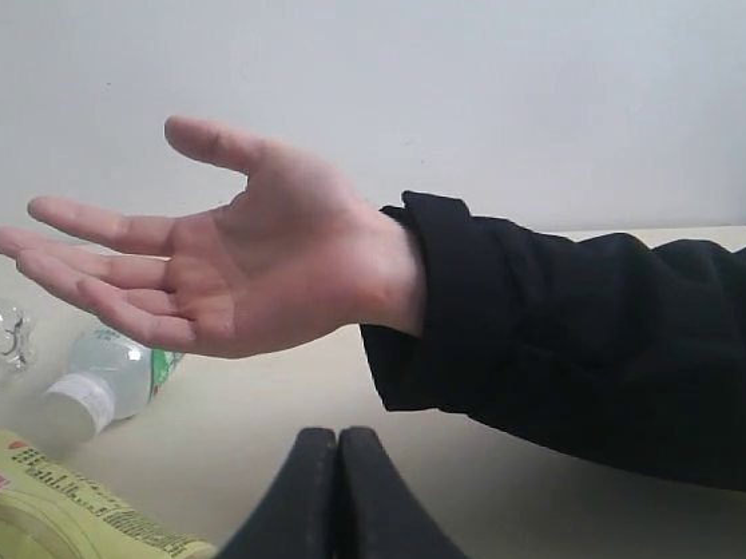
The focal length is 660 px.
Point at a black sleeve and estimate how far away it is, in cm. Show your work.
Pixel: (610, 351)
Edge pixels: (557, 450), (587, 241)
Size in the image = √((587 − 557)² + (450 − 241)²) = 211 px
Real size ≈ 9.1 cm
Distance = focal length × real size / size in the image = 660 × 9.1 / 211 = 28.5 cm
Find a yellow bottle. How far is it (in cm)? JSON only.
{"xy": [72, 555], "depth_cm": 27.9}
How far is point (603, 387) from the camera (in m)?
0.264
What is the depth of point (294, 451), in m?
0.105
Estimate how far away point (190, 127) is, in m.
0.274
